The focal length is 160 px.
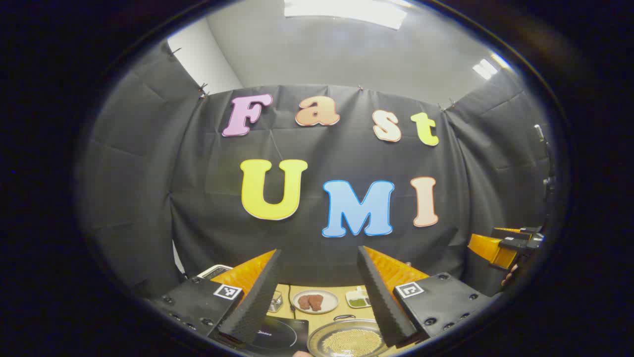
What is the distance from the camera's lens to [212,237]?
70.2cm

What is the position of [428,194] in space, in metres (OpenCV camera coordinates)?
(0.653, 0.094, 0.756)

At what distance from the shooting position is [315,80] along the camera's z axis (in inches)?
81.48

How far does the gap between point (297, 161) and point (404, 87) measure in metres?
2.38

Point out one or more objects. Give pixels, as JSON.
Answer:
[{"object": "pot", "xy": [346, 340]}, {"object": "small divided dish", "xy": [358, 299]}, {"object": "induction cooktop", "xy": [280, 333]}]

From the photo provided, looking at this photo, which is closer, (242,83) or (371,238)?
(371,238)

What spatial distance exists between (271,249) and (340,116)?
91.0 centimetres

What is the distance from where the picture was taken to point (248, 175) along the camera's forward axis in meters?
0.76

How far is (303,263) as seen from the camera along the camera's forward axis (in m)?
0.71

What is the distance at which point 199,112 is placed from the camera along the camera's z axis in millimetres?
827

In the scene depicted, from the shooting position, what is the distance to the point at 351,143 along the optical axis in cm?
81.2

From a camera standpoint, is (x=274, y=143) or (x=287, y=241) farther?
(x=274, y=143)

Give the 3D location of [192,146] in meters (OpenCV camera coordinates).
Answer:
(-0.802, -0.248, 0.765)

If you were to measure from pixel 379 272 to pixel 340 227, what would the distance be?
26.62 inches

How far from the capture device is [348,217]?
0.74 meters

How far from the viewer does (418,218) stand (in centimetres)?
74.1

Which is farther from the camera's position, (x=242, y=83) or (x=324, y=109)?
(x=242, y=83)

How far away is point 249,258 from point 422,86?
122.23 inches
